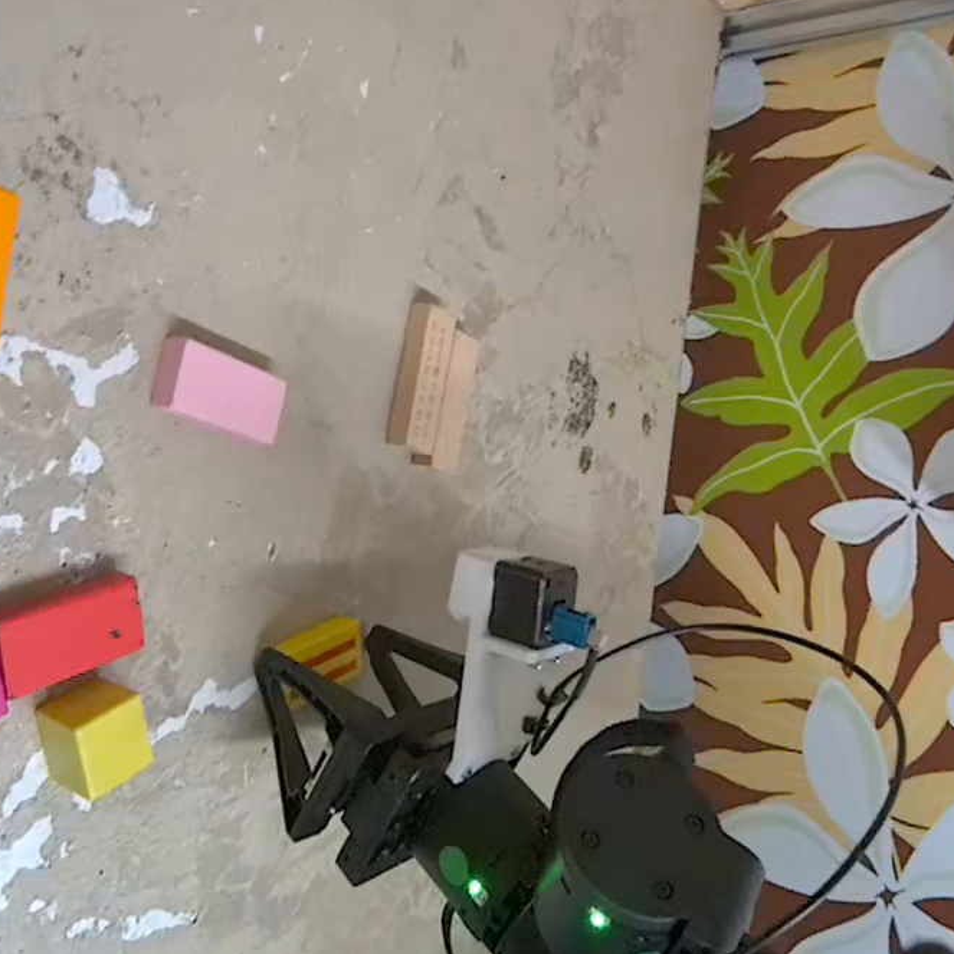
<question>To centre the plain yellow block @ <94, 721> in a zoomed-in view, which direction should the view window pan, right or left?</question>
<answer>left</answer>
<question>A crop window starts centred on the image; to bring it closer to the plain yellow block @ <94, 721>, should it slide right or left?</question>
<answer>left</answer>
